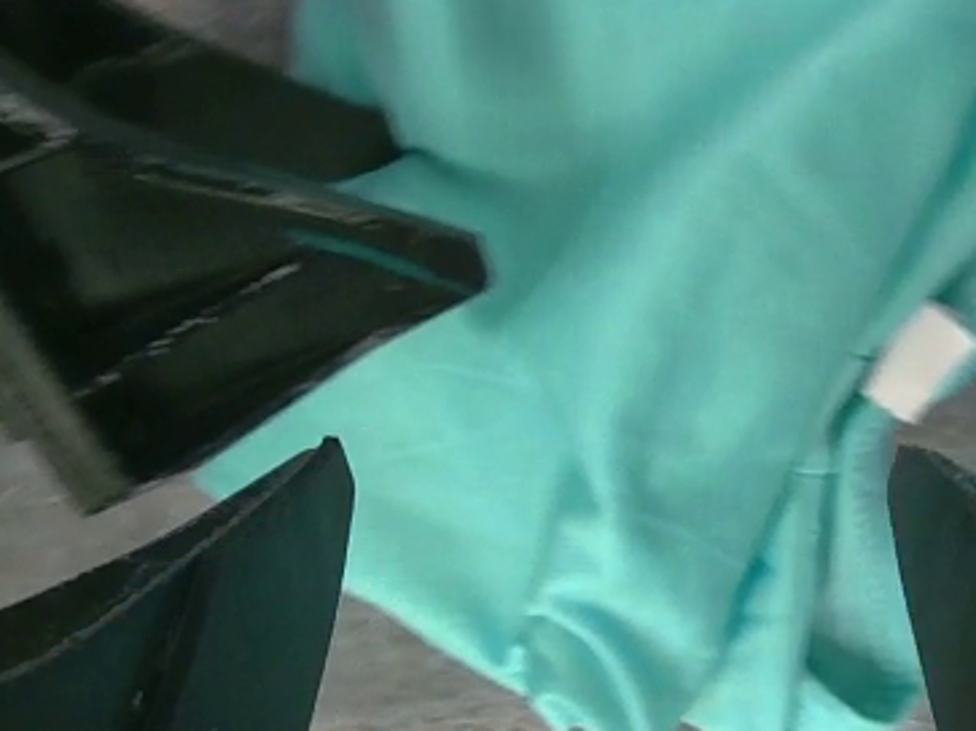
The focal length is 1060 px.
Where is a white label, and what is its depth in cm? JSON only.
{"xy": [926, 350], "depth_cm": 23.5}
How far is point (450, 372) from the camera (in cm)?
26.6
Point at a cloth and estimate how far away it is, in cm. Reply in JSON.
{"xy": [740, 68], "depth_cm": 22.4}
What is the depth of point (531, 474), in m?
0.260
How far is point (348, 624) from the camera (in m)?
0.331
